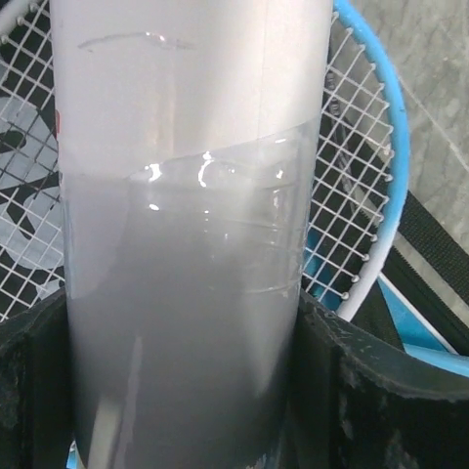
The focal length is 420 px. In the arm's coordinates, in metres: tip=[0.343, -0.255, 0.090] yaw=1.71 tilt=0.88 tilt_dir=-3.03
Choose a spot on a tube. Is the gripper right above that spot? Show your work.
Tube: pixel (190, 75)
Going straight down, the gripper lands at: (187, 286)
Error right in the image: about 0.001 m
Error up in the image: about 0.047 m
Image right, in the arm's axes = (cos(yaw), sin(yaw)) = (cos(1.71), sin(1.71)) = (-0.139, 0.990)
Image up, in the arm's axes = (-sin(yaw), cos(yaw)) = (-0.990, -0.139)
Move = error right * image right + error up * image up = 0.001 * (-0.139, 0.990) + 0.047 * (-0.990, -0.139) = (-0.047, -0.006) m
Goal = tip + move = (0.343, -0.255) + (-0.047, -0.006) = (0.296, -0.261) m
Length of the move = sqrt((-0.047)^2 + (-0.006)^2) = 0.047 m
Lined up (within 0.02 m)? 0.047 >= 0.02, so no
